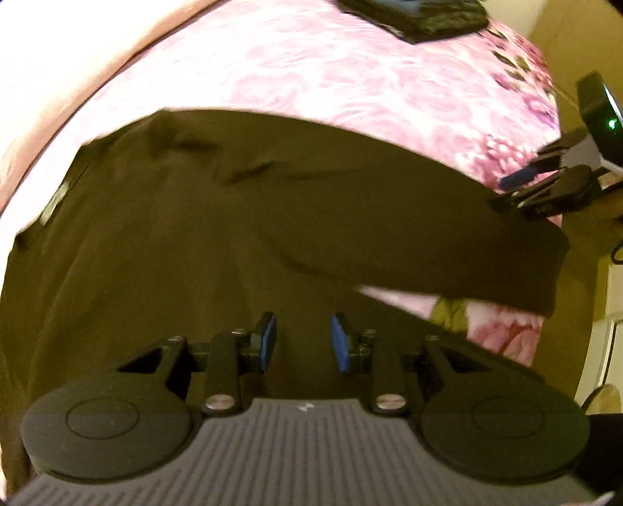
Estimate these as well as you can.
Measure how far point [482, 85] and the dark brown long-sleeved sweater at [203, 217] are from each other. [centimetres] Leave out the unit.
48.2
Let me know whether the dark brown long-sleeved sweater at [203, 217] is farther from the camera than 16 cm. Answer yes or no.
yes
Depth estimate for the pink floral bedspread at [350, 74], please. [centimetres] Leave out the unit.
35.6
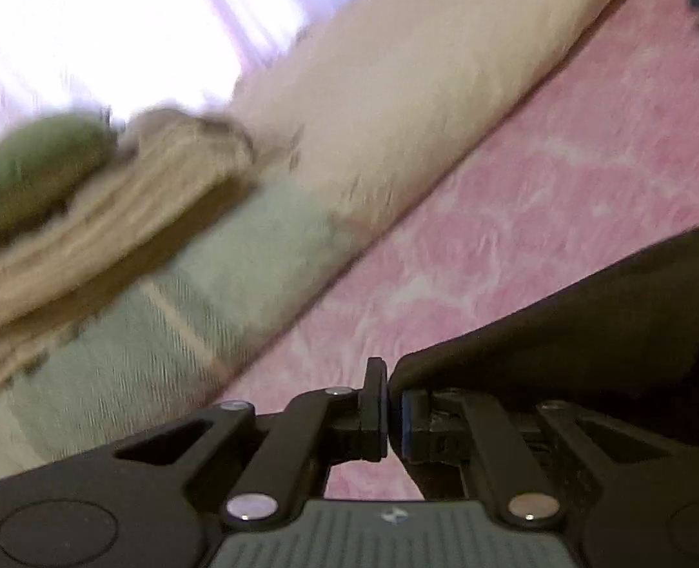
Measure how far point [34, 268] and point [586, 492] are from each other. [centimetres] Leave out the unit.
76.6
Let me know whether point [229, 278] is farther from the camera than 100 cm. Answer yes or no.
no
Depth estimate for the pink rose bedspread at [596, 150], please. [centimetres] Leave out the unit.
60.8
